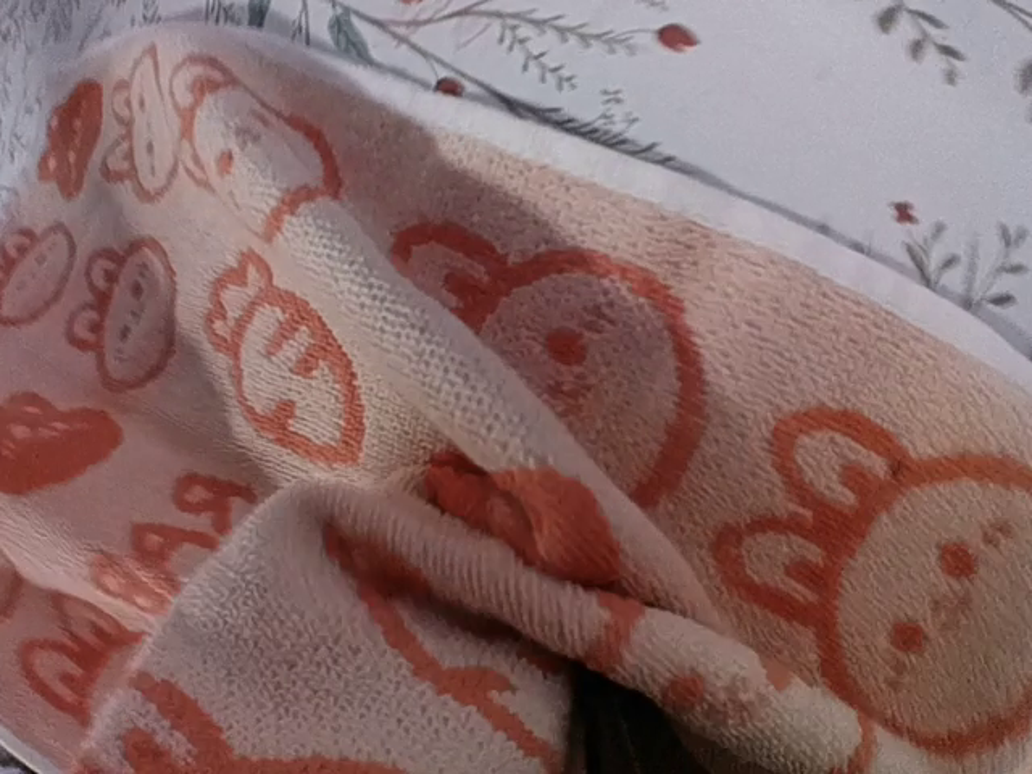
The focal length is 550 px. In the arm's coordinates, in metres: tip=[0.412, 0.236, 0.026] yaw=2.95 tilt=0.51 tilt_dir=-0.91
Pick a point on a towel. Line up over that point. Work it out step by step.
Towel: pixel (489, 337)
Spot straight below the gripper: (527, 662)
Error right in the picture ≈ -0.009 m
Error up in the picture ≈ 0.060 m
Picture right, in the arm's axes = (cos(yaw), sin(yaw)) = (cos(2.95), sin(2.95)) = (-0.982, 0.190)
Picture up, in the arm's axes = (-sin(yaw), cos(yaw)) = (-0.190, -0.982)
Move = error right * picture right + error up * picture up = -0.009 * (-0.982, 0.190) + 0.060 * (-0.190, -0.982) = (-0.003, -0.061) m
Target = tip + move = (0.412, 0.236) + (-0.003, -0.061) = (0.409, 0.175) m
Distance to move = sqrt((-0.003)^2 + (-0.061)^2) = 0.061 m
Lined up before the move (within 0.02 m)? 0.061 >= 0.02, so no
